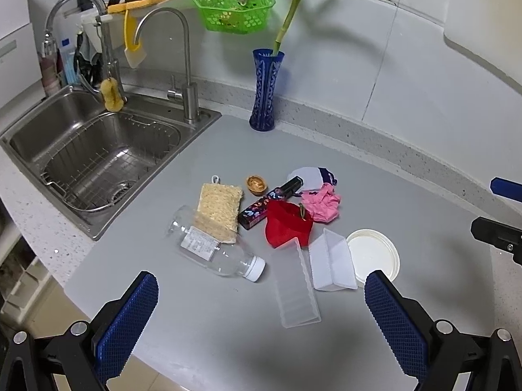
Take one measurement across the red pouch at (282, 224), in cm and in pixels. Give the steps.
Real size ≈ 6.3 cm
Edges: (266, 223), (312, 226)
Apparent size = √((312 − 266)² + (226 − 223)²) = 46 px
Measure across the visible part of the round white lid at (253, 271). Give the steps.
Real size ≈ 3.1 cm
Edges: (249, 279), (261, 258)
Apparent size = √((261 − 249)² + (279 − 258)²) = 24 px
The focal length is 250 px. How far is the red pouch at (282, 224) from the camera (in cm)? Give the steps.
Distance from the camera = focal length × real size ÷ apparent size = 250 × 6.3 ÷ 46 = 34.2 cm
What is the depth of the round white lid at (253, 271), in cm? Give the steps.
Distance from the camera = focal length × real size ÷ apparent size = 250 × 3.1 ÷ 24 = 32.3 cm
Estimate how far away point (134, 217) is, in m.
0.36
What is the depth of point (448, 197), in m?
0.46
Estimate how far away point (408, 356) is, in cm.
6.3
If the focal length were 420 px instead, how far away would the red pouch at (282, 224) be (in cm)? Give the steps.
Distance from the camera = focal length × real size ÷ apparent size = 420 × 6.3 ÷ 46 = 57.5 cm
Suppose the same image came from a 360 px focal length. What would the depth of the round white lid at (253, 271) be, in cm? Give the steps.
Distance from the camera = focal length × real size ÷ apparent size = 360 × 3.1 ÷ 24 = 46.5 cm
